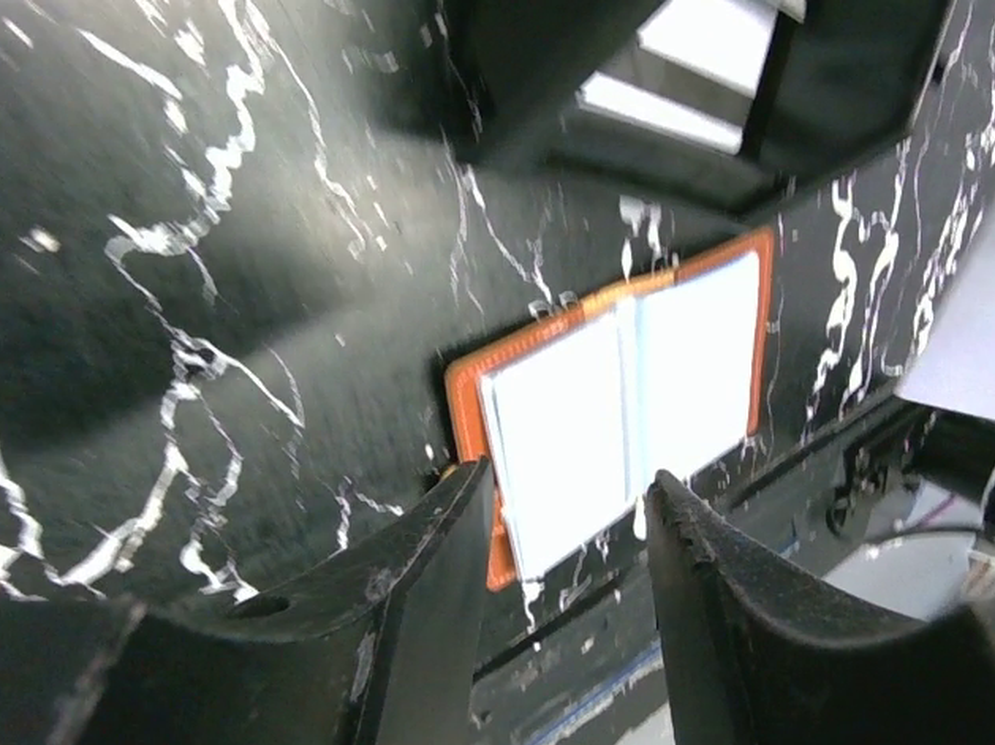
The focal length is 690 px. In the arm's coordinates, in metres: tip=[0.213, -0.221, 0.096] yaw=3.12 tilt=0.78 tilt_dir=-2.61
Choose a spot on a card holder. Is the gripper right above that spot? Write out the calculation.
Card holder: at (628, 404)
Going straight down, the gripper lands at: (390, 345)
Offset right in the image ≈ 0.087 m
Offset up in the image ≈ -0.046 m
Image right, in the arm's axes = (cos(yaw), sin(yaw)) = (cos(3.12), sin(3.12)) = (-1.000, 0.022)
Image up, in the arm's axes = (-sin(yaw), cos(yaw)) = (-0.022, -1.000)
Move = offset right × image right + offset up × image up = 0.087 × (-1.000, 0.022) + (-0.046) × (-0.022, -1.000) = (-0.086, 0.048) m
New position = tip + move = (0.213, -0.221) + (-0.086, 0.048) = (0.127, -0.173) m
Length of the move = √((-0.086)² + 0.048²) = 0.098 m
Lined up (within 0.02 m)? 0.098 ≥ 0.02, so no
